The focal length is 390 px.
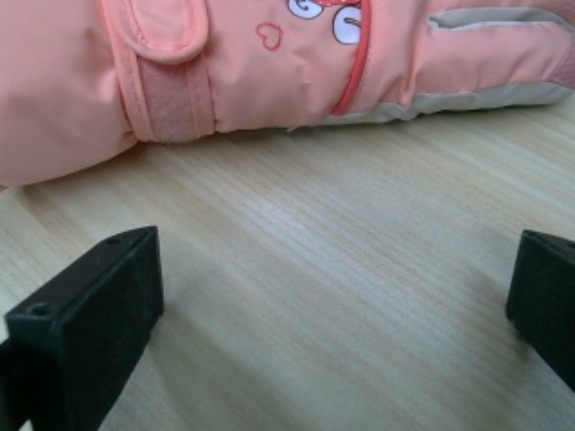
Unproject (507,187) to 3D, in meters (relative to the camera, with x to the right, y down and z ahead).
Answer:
(0.068, -0.009, 0.118)

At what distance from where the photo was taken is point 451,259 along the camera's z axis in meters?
0.109

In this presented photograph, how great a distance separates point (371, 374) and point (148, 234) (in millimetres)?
63

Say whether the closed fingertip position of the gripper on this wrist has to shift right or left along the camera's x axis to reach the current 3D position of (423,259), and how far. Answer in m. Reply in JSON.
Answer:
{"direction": "right", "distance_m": 0.027}

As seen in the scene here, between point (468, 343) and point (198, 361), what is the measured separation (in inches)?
2.71

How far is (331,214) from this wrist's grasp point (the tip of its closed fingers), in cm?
0.8

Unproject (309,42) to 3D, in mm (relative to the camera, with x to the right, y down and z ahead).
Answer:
(6, -47, 104)

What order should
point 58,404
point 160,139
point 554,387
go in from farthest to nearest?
point 160,139 → point 554,387 → point 58,404

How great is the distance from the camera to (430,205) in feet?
0.381

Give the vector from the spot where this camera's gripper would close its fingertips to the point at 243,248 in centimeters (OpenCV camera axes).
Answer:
(-2.4, 0.3, 0.0)

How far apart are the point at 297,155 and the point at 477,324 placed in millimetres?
71

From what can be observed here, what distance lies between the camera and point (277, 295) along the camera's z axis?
0.349ft

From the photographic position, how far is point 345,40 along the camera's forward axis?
105 mm

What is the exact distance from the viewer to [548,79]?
118 mm

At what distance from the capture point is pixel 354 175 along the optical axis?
121 millimetres

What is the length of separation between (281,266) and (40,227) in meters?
0.073

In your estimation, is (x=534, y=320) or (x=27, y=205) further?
(x=27, y=205)

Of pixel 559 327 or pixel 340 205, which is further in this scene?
pixel 340 205

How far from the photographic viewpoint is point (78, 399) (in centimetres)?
5.9

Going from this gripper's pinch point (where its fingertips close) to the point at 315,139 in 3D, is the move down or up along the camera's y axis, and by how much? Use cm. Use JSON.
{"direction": "up", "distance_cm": 3.2}

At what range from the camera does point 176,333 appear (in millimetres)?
103

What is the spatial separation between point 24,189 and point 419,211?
0.405 ft

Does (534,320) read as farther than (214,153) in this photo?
No

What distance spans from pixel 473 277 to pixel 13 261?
12.9 centimetres

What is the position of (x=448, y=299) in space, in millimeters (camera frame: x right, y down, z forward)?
(43, 22, 104)

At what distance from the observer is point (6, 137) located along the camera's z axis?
101 mm

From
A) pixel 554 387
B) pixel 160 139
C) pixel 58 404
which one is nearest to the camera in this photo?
pixel 58 404
